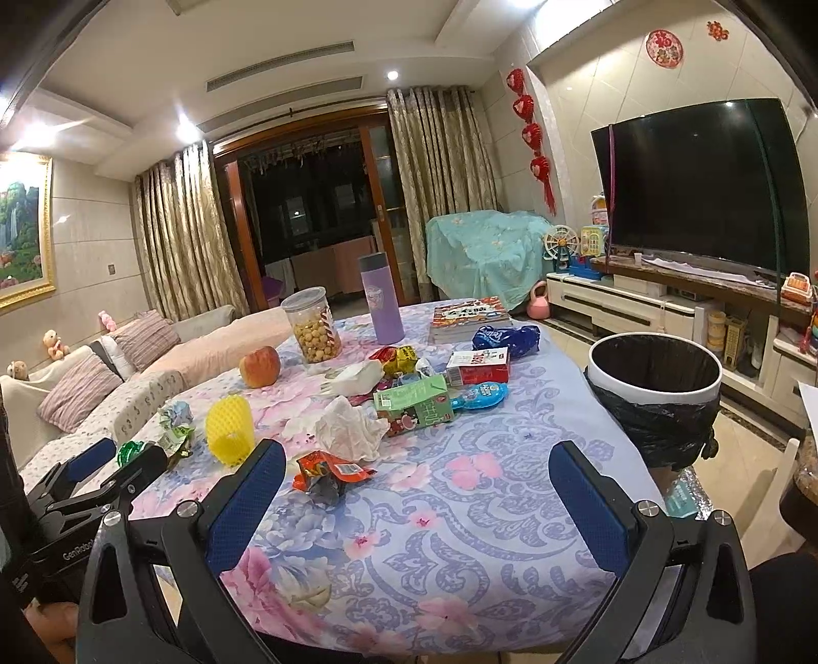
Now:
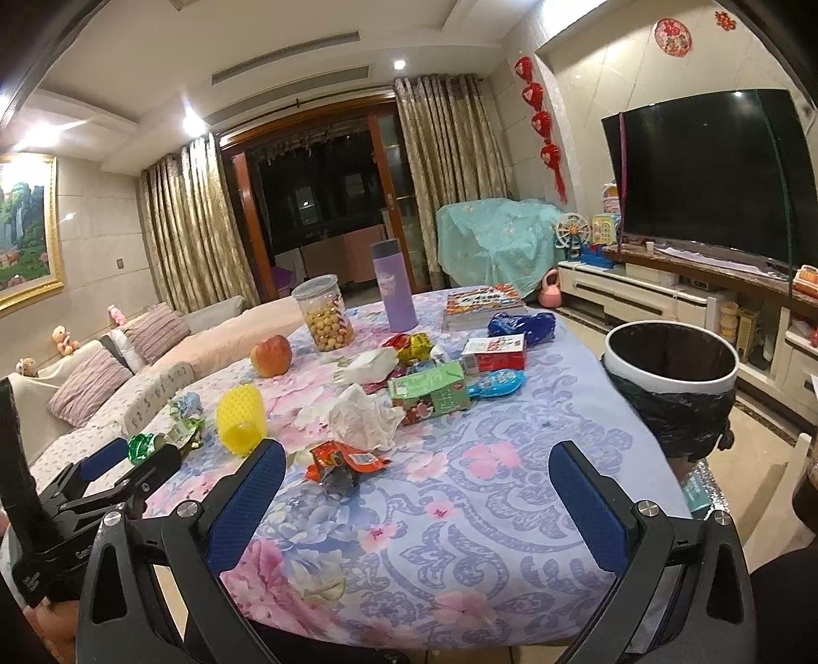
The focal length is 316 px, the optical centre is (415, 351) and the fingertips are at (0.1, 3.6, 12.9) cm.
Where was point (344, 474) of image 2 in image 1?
[330, 484]
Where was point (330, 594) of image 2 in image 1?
[316, 600]
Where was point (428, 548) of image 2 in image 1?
[411, 556]
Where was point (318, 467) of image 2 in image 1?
[305, 477]
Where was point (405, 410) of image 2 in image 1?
[390, 422]
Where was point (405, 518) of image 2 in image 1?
[389, 527]
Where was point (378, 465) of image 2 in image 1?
[362, 475]
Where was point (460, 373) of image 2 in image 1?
[444, 385]
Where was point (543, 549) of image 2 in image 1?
[523, 557]
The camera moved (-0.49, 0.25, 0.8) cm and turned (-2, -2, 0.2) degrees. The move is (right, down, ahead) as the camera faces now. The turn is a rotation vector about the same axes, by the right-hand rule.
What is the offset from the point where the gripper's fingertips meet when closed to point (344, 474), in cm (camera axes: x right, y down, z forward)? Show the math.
In image 1: (330, 484)
Lens distortion: small
Corrected for the turn = (330, 484) rotated by (2, 2, -0.2) degrees = (343, 470)
Disparity in y = 470 - 474 = -4 px, too small to triangulate
Depth ≈ 27.2 cm
Right of the camera ≈ -6.6 cm
Down from the camera ≈ 11.5 cm
From the fingertips = (right, down, depth) - fingertips = (-6.6, 11.5, 27.2) - (0.1, 3.6, 12.9) = (-6.7, 7.9, 14.3) cm
Between the fingers? no
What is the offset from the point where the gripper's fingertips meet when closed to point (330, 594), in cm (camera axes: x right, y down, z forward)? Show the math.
In image 1: (316, 600)
Lens distortion: too large to triangulate
Depth ≈ 17.6 cm
Right of the camera ≈ -6.4 cm
Down from the camera ≈ 18.1 cm
From the fingertips = (right, down, depth) - fingertips = (-6.4, 18.1, 17.6) - (0.1, 3.6, 12.9) = (-6.5, 14.5, 4.7) cm
Between the fingers? no
